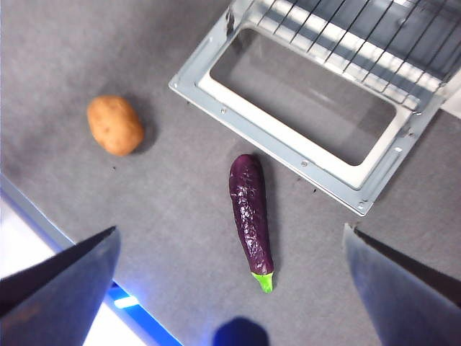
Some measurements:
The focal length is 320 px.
Q: Which would survive longer if the image were gradually cropped from the left: the round orange-brown potato or the eggplant?
A. the round orange-brown potato
B. the eggplant
A: B.
Q: If the image were flipped horizontally, which would be further left, the round orange-brown potato or the eggplant?
A. the eggplant
B. the round orange-brown potato
A: A.
